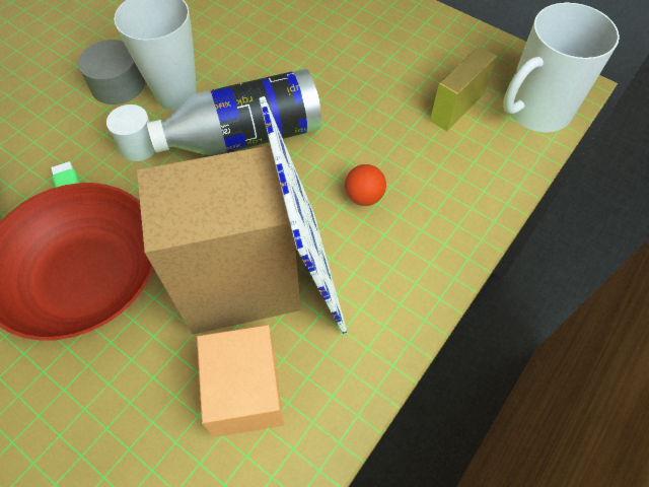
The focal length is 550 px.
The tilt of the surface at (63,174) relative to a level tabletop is 6 deg.
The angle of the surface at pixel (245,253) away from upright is 0 deg.
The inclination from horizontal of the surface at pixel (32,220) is 51 deg.
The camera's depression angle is 60 deg.
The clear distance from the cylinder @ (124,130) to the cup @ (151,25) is 3.0 cm.
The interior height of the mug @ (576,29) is 9.8 cm.
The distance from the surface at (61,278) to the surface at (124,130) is 15.2 cm.
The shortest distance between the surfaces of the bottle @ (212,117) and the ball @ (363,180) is 6.2 cm.
